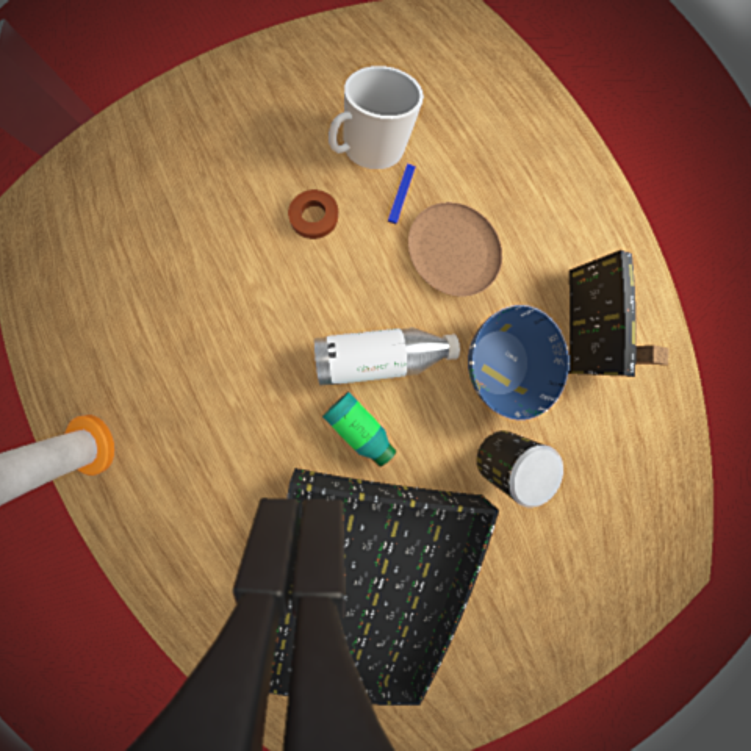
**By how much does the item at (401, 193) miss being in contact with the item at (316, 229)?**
about 7 centimeters

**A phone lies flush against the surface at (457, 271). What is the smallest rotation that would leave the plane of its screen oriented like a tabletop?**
about 0°

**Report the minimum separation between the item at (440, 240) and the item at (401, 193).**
about 2 centimeters

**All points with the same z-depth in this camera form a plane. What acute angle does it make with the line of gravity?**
about 83°

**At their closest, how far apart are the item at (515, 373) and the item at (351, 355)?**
about 1 centimeter

